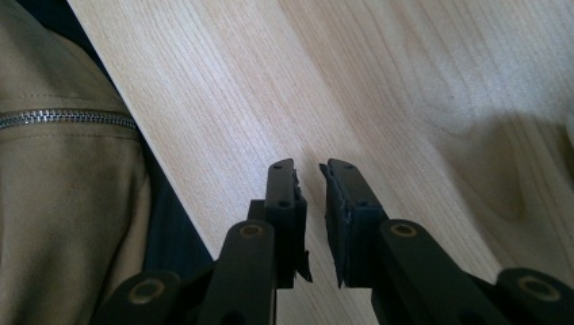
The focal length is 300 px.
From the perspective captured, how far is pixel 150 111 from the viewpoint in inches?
5.35

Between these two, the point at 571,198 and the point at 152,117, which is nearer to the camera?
the point at 571,198

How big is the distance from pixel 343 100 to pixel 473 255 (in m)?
0.079

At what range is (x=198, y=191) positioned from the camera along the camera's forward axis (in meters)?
0.134

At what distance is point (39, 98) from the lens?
0.160 m

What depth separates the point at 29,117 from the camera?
15.8cm

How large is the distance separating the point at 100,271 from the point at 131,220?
0.118 ft

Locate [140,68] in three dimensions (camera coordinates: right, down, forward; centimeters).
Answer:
(-6.8, -4.3, 13.5)

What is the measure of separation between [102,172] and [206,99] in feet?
0.323

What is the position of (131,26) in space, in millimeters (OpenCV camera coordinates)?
(-71, -63, 135)

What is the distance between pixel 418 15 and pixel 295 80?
0.173 ft

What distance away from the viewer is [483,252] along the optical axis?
0.114 metres

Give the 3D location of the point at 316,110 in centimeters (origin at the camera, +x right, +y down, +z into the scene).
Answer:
(1.2, -2.1, 12.1)

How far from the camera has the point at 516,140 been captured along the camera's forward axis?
4.27 inches

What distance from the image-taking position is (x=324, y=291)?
0.127 m

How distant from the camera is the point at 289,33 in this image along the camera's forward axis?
121 mm

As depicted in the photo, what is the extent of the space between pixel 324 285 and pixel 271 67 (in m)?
0.096

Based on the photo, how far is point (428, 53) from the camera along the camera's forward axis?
0.366 feet

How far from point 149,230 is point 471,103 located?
0.205 m
